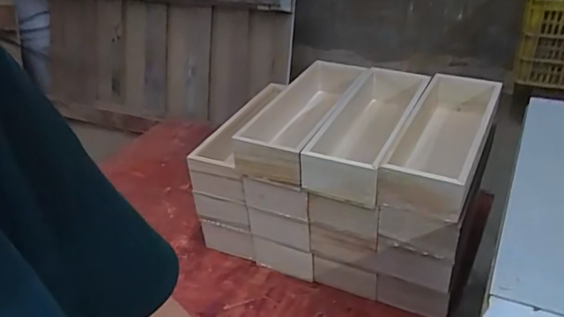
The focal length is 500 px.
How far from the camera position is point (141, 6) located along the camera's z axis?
6.215ft

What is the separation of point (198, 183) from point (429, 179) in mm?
374

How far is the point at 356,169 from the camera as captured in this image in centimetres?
60.9

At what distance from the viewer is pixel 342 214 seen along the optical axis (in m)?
0.676

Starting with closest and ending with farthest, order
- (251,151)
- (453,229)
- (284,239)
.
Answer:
(453,229), (251,151), (284,239)

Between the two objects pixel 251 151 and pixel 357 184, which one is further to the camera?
pixel 251 151

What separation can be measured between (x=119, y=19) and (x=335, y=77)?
1.373 meters

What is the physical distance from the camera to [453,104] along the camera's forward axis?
81.1 centimetres

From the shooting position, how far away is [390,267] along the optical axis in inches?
27.32

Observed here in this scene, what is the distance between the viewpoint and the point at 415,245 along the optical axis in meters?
0.647

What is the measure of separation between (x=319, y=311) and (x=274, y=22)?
1.415 m

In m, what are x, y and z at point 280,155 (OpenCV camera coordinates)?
(-0.002, -0.004, 0.657)

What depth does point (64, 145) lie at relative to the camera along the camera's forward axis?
0.715 feet

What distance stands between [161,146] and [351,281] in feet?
2.174

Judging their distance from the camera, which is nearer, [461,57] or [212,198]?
[212,198]

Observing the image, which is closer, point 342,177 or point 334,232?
point 342,177

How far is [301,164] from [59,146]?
1.473ft

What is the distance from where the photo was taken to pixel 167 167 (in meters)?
1.164

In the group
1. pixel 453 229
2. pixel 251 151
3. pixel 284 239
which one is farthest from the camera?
pixel 284 239

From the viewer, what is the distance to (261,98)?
92.5 cm

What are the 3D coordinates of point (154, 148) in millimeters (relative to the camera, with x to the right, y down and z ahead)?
(-312, -25, 1221)

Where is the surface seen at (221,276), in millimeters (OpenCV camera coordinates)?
(-98, 192, 811)

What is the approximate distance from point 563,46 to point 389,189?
1333 millimetres
